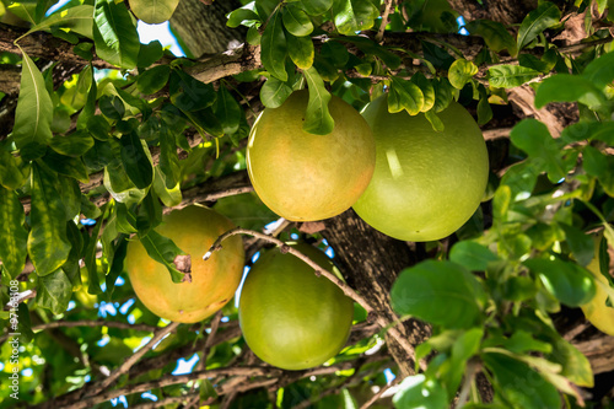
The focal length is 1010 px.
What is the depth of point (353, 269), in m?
1.585
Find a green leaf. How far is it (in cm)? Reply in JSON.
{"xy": [32, 113], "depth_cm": 114.5}
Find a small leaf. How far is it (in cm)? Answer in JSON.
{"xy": [47, 224], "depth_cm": 110.6}
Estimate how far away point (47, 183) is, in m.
1.120
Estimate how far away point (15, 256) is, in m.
1.116
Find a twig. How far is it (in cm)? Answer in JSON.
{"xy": [326, 274], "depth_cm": 139.5}
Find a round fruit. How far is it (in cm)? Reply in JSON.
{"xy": [424, 173], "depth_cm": 128.8}
